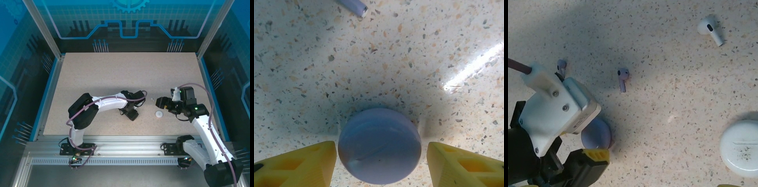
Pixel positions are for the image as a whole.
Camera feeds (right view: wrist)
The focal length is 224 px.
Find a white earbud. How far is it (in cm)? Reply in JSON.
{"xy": [709, 30], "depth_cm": 21.4}
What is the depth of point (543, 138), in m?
0.210
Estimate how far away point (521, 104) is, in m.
0.245
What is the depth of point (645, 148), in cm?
27.6
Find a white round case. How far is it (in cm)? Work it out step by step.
Position in the image: (751, 148)
Opposite edges: (752, 120), (752, 177)
Span in pixels = 177 - 120 = 57 px
Actual span ≈ 4.8 cm
Depth = focal length · actual span / span in pixels = 224 · 4.8 / 57 = 18.9 cm
